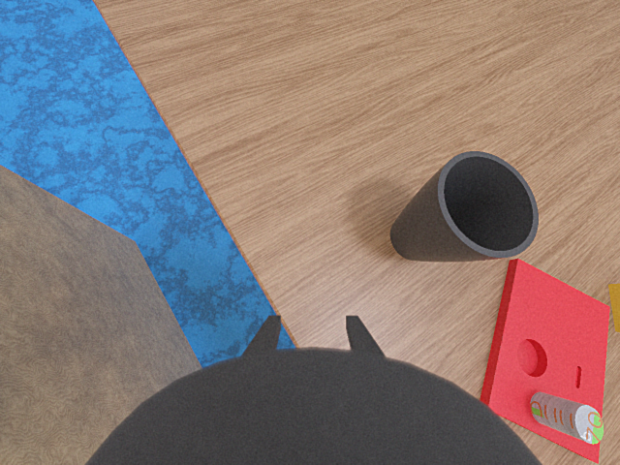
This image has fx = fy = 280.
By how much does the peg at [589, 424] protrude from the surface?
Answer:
4.1 centimeters
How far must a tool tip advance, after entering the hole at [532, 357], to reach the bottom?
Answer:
1.1 centimeters
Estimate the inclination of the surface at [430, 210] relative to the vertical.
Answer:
4°
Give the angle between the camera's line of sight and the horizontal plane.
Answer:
71°
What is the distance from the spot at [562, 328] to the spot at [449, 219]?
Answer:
23.8 centimeters
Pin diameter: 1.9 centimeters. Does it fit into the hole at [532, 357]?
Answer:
Yes
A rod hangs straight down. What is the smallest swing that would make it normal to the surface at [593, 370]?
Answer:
0°
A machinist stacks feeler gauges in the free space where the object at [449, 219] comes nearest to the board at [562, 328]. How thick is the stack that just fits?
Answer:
9.1 centimeters
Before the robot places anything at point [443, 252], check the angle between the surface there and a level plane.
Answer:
83°
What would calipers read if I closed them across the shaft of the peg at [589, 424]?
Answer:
2.9 centimeters
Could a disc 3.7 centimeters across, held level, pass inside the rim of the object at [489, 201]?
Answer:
Yes
